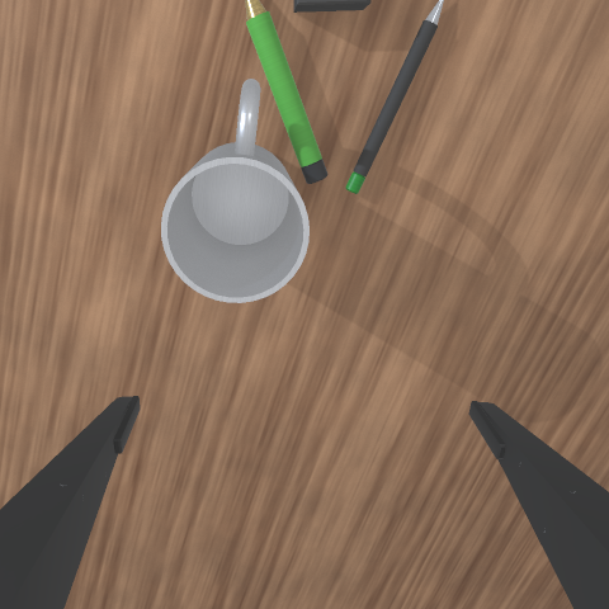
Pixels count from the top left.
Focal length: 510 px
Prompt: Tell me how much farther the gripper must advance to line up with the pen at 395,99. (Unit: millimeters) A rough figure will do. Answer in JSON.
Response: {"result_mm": 247}

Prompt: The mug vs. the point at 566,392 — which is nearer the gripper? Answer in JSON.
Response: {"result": "mug"}

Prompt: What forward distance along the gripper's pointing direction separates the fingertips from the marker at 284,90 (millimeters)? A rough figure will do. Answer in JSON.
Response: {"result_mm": 238}

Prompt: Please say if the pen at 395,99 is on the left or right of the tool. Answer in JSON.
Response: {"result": "right"}

